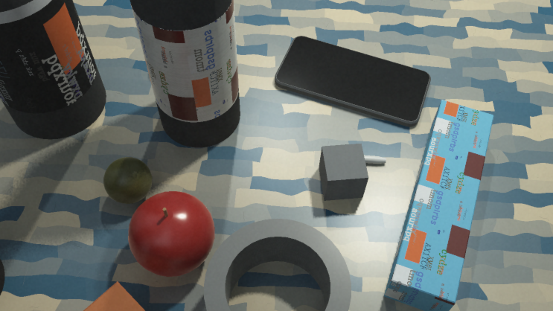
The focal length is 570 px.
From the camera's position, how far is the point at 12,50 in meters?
0.43

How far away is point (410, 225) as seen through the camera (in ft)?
1.48

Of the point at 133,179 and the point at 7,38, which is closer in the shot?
the point at 7,38

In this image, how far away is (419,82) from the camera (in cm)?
56.9

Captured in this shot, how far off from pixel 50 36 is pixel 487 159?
395mm

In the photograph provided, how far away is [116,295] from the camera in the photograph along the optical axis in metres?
0.41

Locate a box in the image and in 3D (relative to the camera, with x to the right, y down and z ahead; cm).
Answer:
[440, 210], at (13.4, 4.5, 45.9)

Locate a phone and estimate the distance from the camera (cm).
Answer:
(353,80), 56.8 cm

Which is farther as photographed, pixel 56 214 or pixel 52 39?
pixel 56 214

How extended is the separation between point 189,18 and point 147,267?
186mm

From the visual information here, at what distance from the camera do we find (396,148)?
534 mm

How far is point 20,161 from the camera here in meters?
0.52

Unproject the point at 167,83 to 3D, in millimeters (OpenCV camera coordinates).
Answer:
(-88, -58, 460)

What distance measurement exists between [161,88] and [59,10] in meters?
0.10

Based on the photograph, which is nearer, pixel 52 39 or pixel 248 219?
pixel 52 39

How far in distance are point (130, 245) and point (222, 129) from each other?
13.9 cm

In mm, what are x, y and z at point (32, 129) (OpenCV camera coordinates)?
(-222, -23, 524)

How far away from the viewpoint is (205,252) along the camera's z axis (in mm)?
437

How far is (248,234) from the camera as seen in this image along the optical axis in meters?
0.43

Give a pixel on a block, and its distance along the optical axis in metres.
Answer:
(343,172), 0.478 metres
